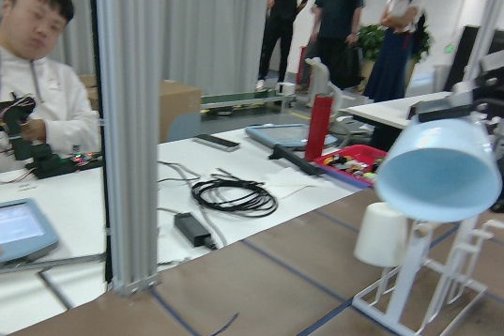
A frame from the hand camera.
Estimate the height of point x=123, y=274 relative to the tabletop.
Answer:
It's 0.028 m up.
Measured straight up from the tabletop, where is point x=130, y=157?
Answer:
It's 0.210 m up.
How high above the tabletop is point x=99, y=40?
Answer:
It's 0.345 m up.
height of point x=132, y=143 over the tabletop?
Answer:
Its height is 0.229 m.
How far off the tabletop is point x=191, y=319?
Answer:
Its height is 0.000 m.
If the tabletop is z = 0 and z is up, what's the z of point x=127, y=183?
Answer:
Its height is 0.174 m.
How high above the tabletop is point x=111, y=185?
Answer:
It's 0.167 m up.
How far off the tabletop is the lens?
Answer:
It's 0.432 m up.
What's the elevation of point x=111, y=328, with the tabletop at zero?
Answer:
It's 0.000 m up.
